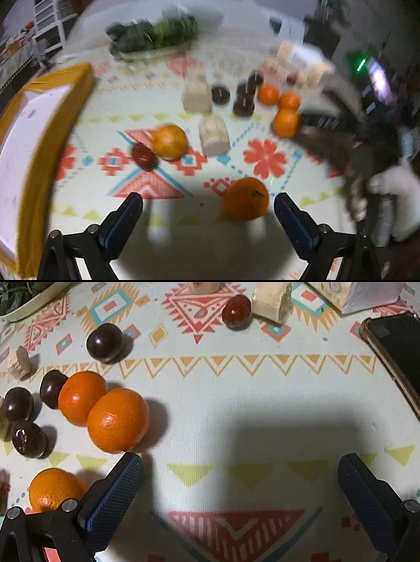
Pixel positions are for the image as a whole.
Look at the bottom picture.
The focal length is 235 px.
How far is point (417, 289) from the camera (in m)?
0.222
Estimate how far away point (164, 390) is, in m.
0.139
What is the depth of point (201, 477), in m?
0.111
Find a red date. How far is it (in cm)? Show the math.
Location: (236, 311)
Opposite edges: (220, 314), (251, 310)
Size in the image = sqrt((251 - 220)**2 + (314 - 310)**2) = 31 px
Physical size ~ 2.1 cm
Distance from the camera = focal length * physical size / size in the image = 235 * 2.1 / 31 = 15.9 cm
